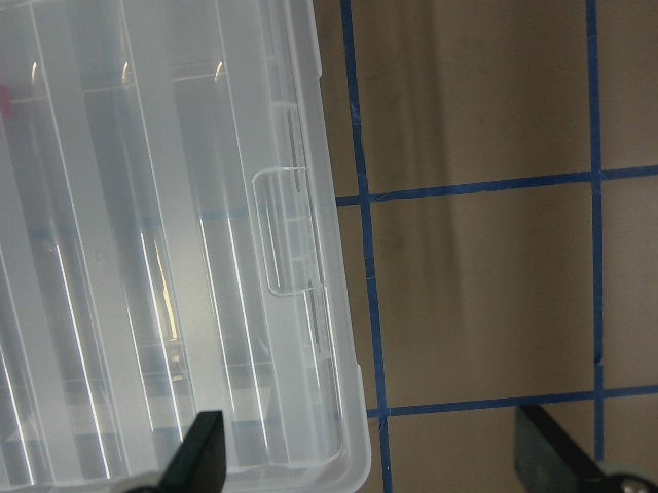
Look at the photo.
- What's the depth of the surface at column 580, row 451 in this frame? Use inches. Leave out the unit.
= 4.6
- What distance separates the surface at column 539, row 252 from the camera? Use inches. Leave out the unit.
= 19.7
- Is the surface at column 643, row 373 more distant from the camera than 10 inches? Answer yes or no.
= Yes
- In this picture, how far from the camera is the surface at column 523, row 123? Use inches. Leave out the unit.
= 18.9
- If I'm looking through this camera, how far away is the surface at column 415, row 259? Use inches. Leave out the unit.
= 19.9
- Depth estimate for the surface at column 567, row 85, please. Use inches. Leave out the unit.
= 18.6
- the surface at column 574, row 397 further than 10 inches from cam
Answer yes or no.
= Yes
